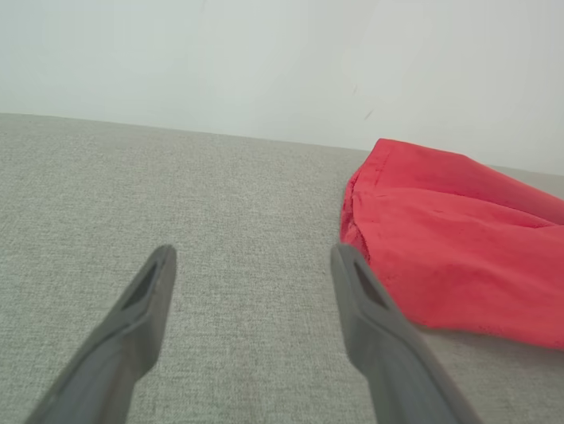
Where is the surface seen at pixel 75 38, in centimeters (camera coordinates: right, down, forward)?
(-28.2, -23.7, 52.1)

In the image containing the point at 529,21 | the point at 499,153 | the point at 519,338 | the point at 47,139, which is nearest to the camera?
the point at 519,338

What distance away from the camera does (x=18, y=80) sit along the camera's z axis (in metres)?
0.530

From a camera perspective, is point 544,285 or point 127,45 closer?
point 544,285

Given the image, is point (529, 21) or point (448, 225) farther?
point (529, 21)

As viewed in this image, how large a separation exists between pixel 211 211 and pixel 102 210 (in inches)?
3.02

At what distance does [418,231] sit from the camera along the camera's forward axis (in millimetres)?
268

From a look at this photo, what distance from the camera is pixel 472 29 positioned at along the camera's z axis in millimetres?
606

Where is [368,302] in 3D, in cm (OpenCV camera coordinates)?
(1.9, 2.0, 8.6)

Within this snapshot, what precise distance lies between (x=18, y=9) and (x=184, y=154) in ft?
1.172

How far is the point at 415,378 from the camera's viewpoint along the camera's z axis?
0.069 meters

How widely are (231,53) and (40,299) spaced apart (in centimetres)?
46.8

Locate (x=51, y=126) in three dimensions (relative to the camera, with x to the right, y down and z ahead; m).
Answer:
(-0.235, -0.088, 0.381)

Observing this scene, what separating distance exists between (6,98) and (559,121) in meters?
0.887

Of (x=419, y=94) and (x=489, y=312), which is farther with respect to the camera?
(x=419, y=94)

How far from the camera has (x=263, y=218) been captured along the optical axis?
0.929ft

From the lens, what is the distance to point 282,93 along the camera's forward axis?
607 millimetres

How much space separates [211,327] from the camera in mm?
196

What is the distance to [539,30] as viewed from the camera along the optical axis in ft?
2.036

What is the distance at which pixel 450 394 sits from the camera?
0.215ft

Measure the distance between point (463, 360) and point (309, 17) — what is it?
1.640 feet

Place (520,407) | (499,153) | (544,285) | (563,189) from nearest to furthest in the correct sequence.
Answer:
(520,407)
(544,285)
(563,189)
(499,153)

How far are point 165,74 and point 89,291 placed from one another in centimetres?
44.3
